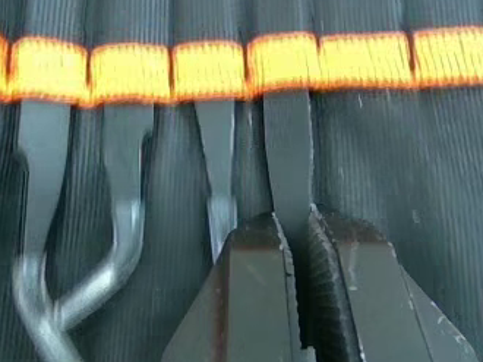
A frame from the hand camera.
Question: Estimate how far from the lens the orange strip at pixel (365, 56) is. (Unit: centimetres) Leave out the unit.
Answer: 10.8

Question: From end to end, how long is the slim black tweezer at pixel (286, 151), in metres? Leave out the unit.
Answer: 0.030

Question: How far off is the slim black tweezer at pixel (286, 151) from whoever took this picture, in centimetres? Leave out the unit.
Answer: 10.2

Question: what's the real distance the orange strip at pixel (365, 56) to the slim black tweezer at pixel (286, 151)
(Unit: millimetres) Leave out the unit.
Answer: 24

